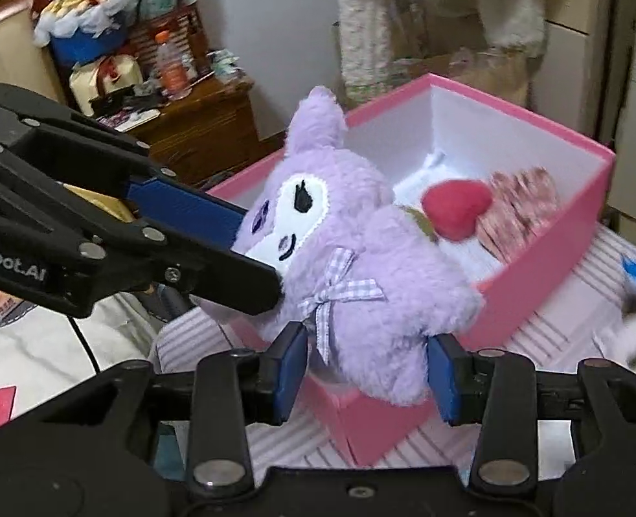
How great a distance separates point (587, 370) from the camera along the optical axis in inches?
3.39

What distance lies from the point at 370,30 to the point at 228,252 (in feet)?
3.210

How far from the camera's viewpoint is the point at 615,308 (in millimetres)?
350

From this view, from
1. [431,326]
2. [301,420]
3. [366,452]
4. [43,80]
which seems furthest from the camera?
[43,80]

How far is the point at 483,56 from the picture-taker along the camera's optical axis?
1.112 meters

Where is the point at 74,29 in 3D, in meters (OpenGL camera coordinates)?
(-0.610, 0.543, -0.976)

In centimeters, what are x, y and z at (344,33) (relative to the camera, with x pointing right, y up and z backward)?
(5.3, 50.9, -100.9)

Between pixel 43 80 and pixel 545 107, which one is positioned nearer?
pixel 43 80

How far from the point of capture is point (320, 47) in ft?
5.237

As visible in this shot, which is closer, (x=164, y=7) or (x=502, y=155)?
(x=502, y=155)

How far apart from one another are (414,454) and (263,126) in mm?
1520

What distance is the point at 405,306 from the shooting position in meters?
0.133

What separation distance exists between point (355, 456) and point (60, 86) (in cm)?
124.5

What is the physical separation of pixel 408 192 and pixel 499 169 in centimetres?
9.9

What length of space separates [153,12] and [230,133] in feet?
1.393

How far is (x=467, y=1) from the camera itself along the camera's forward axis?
4.084 feet

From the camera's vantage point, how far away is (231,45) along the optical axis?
1.442 meters

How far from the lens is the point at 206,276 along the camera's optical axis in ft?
0.495

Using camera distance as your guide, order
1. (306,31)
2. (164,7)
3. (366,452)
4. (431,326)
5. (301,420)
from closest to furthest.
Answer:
(431,326) < (366,452) < (301,420) < (164,7) < (306,31)

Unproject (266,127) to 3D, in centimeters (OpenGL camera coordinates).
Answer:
(-19.0, 46.8, -168.6)

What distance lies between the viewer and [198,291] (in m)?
0.152

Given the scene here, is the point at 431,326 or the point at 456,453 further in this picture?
the point at 456,453

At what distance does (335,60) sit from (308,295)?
1666 mm
